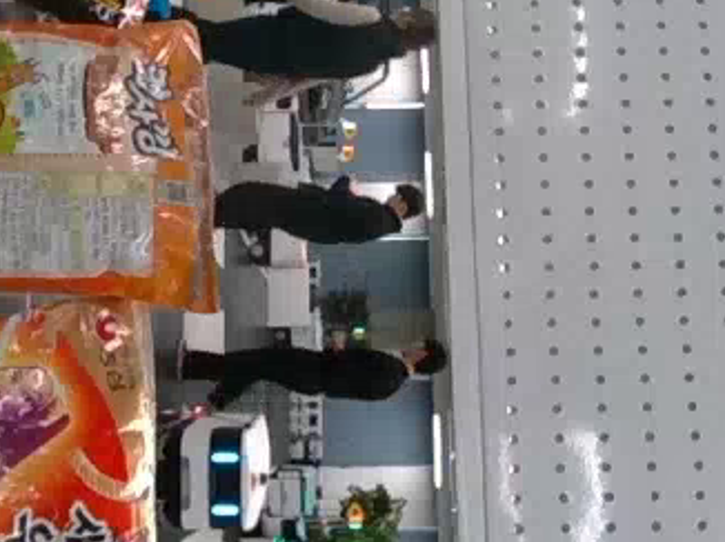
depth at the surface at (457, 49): 51.9 cm
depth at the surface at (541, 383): 48.8 cm
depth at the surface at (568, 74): 51.9 cm
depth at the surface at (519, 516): 47.6 cm
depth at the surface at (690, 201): 50.8 cm
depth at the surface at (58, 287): 44.5 cm
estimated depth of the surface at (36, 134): 43.2 cm
